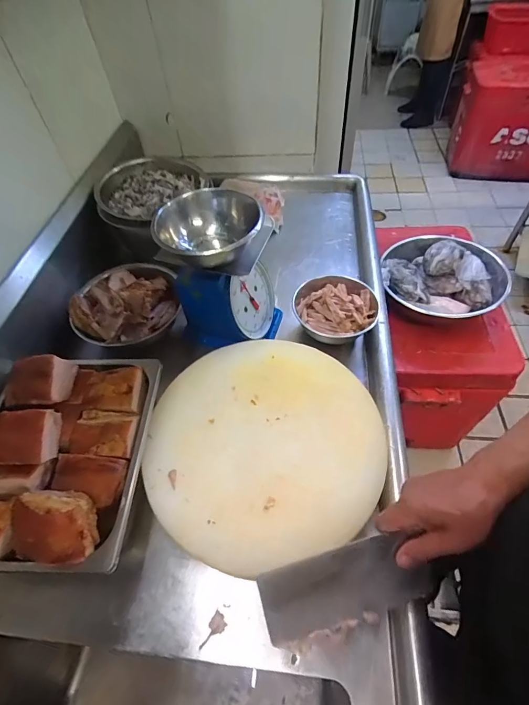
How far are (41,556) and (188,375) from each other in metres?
0.310

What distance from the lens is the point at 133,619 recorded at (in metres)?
0.482

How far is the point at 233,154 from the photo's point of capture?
108.6 centimetres

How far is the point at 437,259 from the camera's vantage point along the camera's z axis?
1.049m

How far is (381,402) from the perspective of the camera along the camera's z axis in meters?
0.636

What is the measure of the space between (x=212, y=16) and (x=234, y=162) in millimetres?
344

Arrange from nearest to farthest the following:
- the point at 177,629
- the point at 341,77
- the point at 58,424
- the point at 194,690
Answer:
the point at 177,629
the point at 58,424
the point at 194,690
the point at 341,77

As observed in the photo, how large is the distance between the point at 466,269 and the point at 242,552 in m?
0.998

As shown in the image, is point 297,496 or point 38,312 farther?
point 38,312

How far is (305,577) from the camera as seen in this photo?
39.3 centimetres

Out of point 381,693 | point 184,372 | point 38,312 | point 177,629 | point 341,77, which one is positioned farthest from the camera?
point 341,77

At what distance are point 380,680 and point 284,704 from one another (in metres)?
0.398

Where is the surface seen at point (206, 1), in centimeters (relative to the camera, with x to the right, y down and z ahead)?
(-12.6, -76.6, 77.7)

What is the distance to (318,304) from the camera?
0.719m

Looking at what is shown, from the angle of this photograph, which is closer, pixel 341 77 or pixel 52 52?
pixel 52 52

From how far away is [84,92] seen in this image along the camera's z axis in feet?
3.015

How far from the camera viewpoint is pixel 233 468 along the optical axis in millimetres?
524

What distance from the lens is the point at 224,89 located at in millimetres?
962

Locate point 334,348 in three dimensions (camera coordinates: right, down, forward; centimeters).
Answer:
(14.6, -0.8, 74.7)

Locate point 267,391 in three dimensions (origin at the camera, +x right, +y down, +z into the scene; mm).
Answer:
(6, 66, 598)

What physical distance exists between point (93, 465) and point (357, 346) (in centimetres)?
52.1

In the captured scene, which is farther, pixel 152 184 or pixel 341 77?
pixel 341 77

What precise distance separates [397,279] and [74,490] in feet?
3.133
